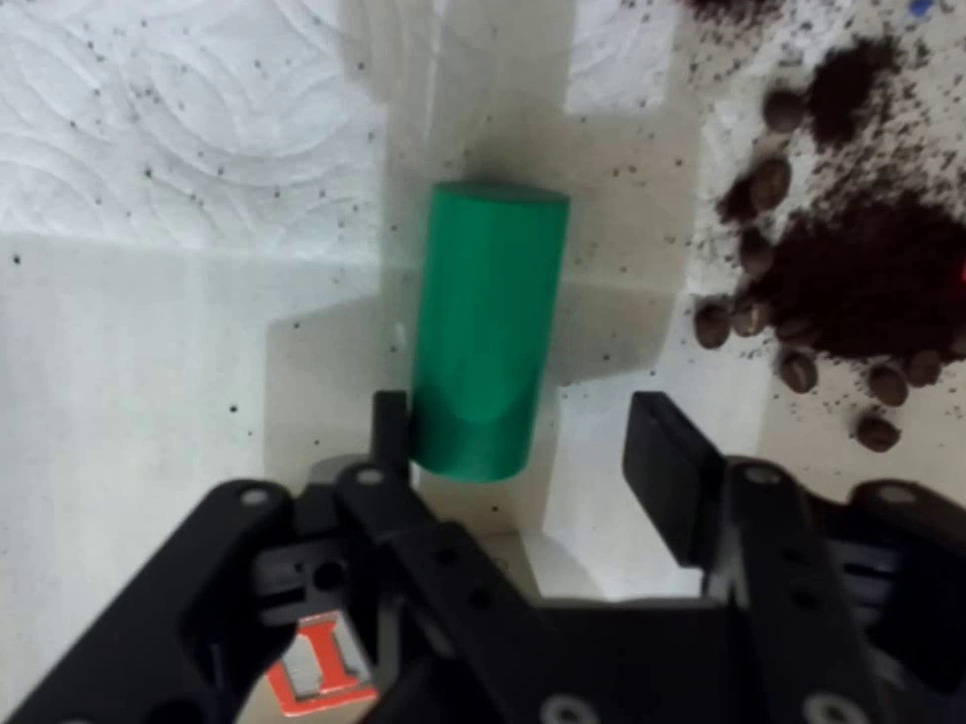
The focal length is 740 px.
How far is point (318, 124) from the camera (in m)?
0.157
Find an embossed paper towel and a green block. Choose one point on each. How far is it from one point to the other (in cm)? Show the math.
Embossed paper towel: at (134, 172), depth ≈ 16.0 cm
Green block: at (490, 322), depth ≈ 14.3 cm
Difference in the image plane ≈ 8.2 cm
Depth difference = 16.0 − 14.3 = 1.7 cm
Distance = √(difference in the image plane² + depth difference²) = √(8.2² + 1.7²) = 8.4 cm
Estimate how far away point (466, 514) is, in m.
0.192
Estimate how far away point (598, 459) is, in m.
0.188
